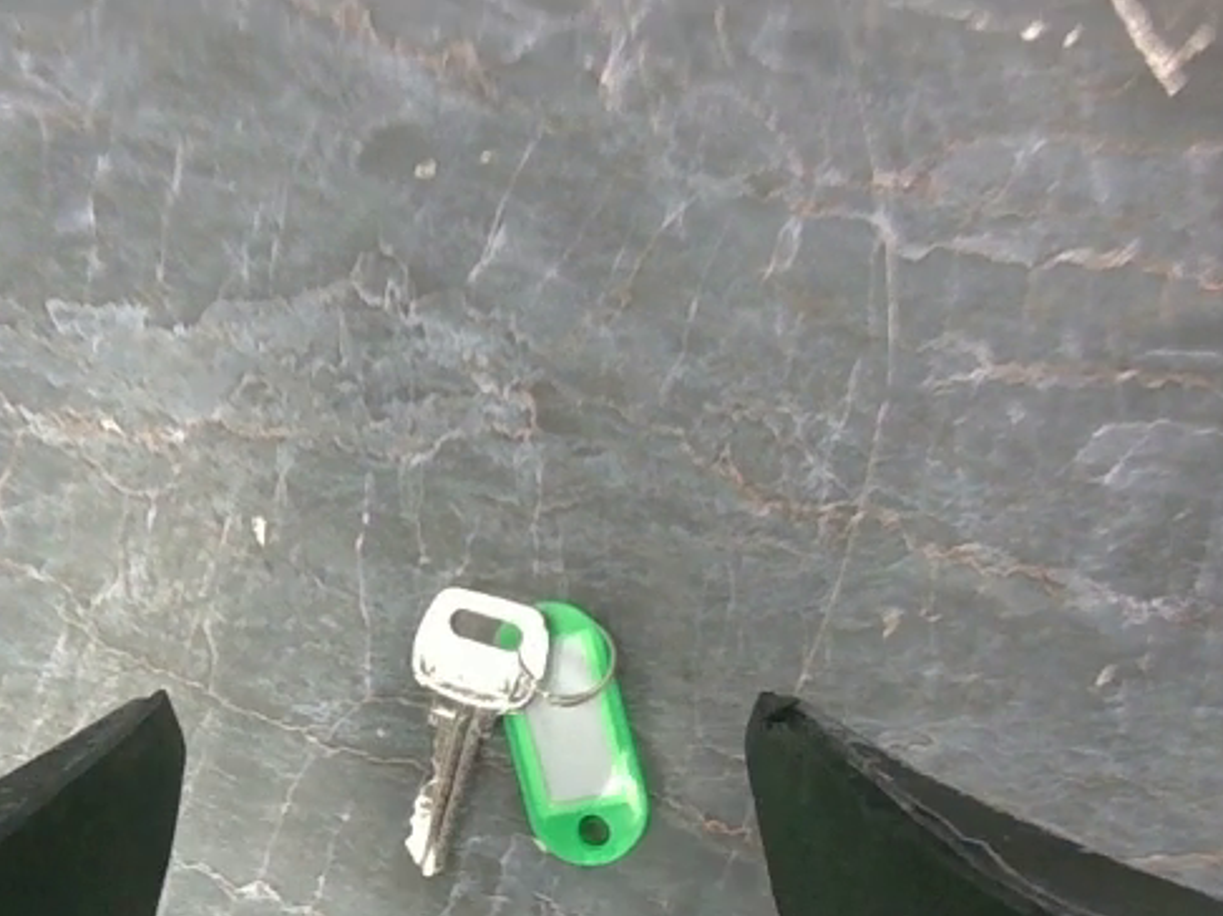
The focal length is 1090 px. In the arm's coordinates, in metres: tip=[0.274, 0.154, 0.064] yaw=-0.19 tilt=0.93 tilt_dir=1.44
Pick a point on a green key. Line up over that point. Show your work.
Green key: pixel (572, 746)
Spot straight below the gripper: (485, 699)
Gap right in the image ≈ 0.016 m
Gap up in the image ≈ -0.008 m
Image right, in the arm's axes = (cos(yaw), sin(yaw)) = (cos(-0.19), sin(-0.19)) = (0.982, -0.189)
Image up, in the arm's axes = (-sin(yaw), cos(yaw)) = (0.189, 0.982)
Move = gap right × image right + gap up × image up = 0.016 × (0.982, -0.189) + (-0.008) × (0.189, 0.982) = (0.014, -0.011) m
Goal = tip + move = (0.274, 0.154) + (0.014, -0.011) = (0.288, 0.143) m
Distance to move = √(0.014² + (-0.011)²) = 0.018 m
Lined up to begin with (within 0.02 m)? 0.018 < 0.02, so yes
